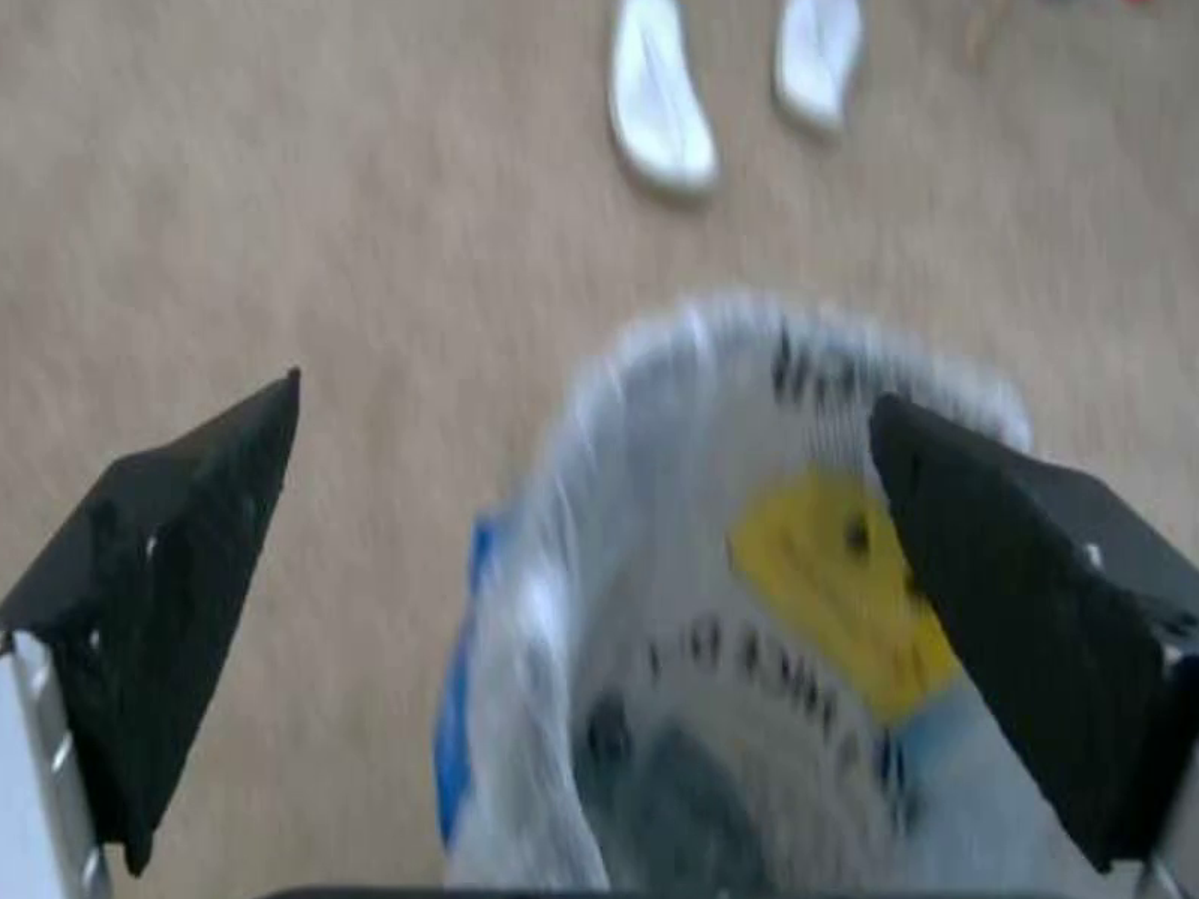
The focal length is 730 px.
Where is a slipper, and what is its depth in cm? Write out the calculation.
Location: (658, 120)
Edges: (610, 97), (689, 77)
Size in the image = √((689 - 610)² + (97 - 77)²) = 81 px
Actual size ≈ 7.2 cm
Distance = focal length · actual size / size in the image = 730 · 7.2 / 81 = 64.9 cm
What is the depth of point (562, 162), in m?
0.60
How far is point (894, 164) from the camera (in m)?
0.70
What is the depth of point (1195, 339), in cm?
68.0
